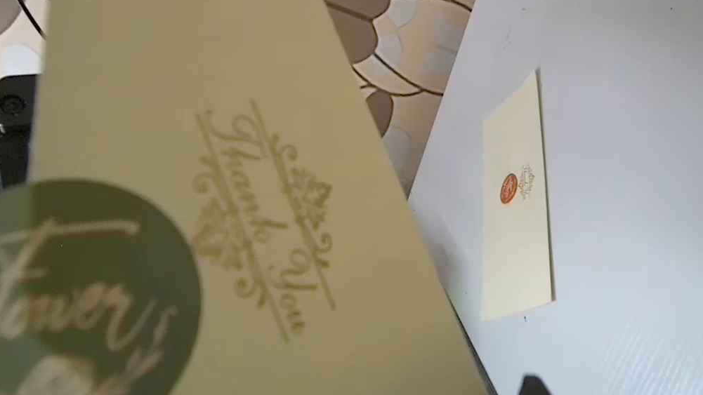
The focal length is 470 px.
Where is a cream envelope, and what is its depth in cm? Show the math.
Position in the image: (520, 290)
Opposite edges: (517, 90), (517, 311)
Apparent span = 311 - 90 = 221 px
Real span: about 21.5 cm
Distance from the camera = focal length * real span / apparent span = 470 * 21.5 / 221 = 45.7 cm
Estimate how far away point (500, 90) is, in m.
0.56
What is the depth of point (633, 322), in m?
0.30
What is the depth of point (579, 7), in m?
0.44
